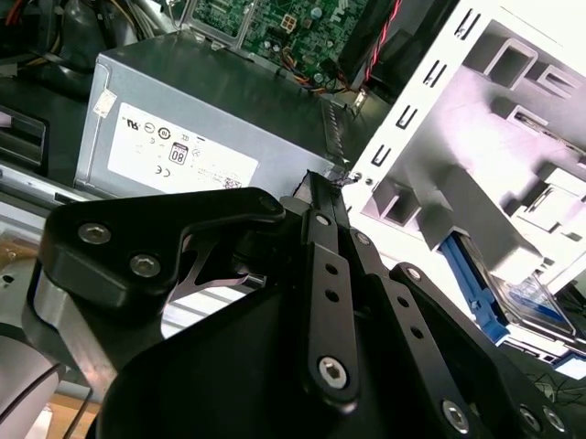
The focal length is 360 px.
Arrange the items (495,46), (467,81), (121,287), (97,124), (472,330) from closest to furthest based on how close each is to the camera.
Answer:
(121,287) < (472,330) < (97,124) < (495,46) < (467,81)

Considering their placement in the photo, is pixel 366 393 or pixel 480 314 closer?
pixel 366 393

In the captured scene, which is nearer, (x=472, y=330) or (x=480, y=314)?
(x=472, y=330)

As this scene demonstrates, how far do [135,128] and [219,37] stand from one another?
13.8 cm

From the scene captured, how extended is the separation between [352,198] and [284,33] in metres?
0.171

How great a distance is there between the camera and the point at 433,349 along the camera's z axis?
79 millimetres

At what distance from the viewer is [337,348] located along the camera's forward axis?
6.8 centimetres

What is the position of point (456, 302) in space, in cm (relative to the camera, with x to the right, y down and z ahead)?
(21.2, 11.0, 46.5)

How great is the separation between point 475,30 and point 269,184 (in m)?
0.123

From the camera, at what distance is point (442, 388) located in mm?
68

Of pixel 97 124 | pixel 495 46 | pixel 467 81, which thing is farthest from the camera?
pixel 467 81

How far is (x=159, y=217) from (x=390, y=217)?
0.297 m

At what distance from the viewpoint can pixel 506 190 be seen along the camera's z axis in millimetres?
375

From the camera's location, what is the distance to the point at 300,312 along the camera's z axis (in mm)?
76

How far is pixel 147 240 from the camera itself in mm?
78

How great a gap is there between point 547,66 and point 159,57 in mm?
297

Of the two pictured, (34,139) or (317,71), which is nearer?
(34,139)

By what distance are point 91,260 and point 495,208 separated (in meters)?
0.301

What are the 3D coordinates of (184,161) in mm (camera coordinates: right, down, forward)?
(-60, -31, 203)

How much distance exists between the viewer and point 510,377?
0.085 meters

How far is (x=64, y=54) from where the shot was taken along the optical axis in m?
0.312

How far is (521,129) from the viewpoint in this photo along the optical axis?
0.341 meters

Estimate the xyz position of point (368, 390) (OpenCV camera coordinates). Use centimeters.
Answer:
(1.5, 3.4, 7.1)
